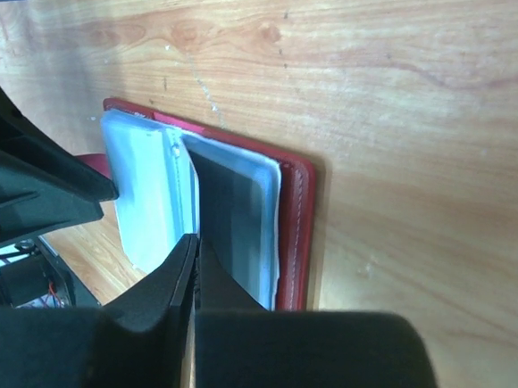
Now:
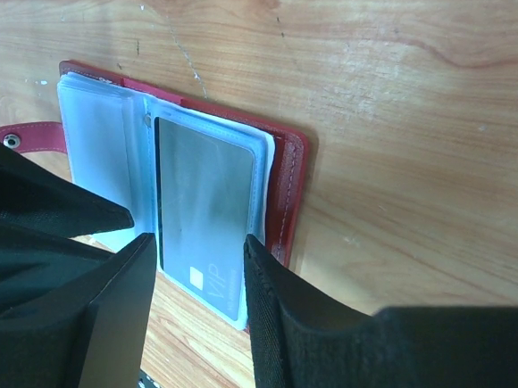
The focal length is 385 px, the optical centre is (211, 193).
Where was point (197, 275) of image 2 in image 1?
hidden
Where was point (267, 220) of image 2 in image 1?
[281, 248]
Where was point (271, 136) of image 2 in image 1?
[277, 165]
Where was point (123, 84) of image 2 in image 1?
[154, 117]
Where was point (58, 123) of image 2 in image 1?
[103, 155]
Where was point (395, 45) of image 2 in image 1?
[388, 70]
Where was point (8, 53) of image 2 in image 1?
[66, 94]
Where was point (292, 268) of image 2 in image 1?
[310, 298]
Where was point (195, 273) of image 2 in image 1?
hidden
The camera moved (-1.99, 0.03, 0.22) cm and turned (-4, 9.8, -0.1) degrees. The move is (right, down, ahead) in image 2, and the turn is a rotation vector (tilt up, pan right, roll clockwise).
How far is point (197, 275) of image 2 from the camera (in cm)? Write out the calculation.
Match in image 1: hidden, so can't triangulate
Estimated depth ≈ 18.3 cm
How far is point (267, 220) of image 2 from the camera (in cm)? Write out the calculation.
Match in image 1: (281, 248)
Lens distortion: small
Corrected for the turn = (281, 248) rotated by (4, -9.8, 0.1) degrees = (214, 220)
Disparity in x = 214 - 267 = -53 px
Pixels from centre = 214 - 211 = 3 px
Depth = (focal length × move right - pixels from centre × move ahead) / disparity = (385 × (-1.99) - 3 × 0.22) / (-53) = (-766.15 - 0.66) / (-53) = -766.81 / (-53) = 14.5 cm
